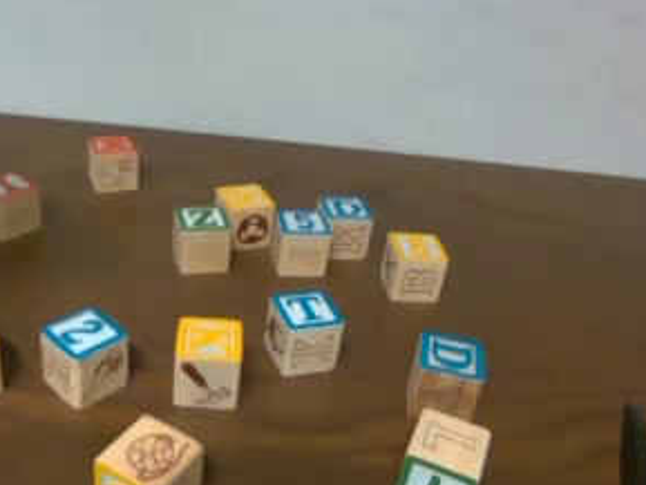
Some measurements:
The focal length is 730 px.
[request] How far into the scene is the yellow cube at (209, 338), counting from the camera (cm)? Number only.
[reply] 33.6
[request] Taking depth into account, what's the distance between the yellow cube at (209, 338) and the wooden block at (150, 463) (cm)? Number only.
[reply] 7.8
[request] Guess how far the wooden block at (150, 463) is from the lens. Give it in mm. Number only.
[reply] 271
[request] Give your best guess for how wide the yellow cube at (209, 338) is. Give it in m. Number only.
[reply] 0.029
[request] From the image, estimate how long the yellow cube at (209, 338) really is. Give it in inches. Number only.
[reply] 1.6
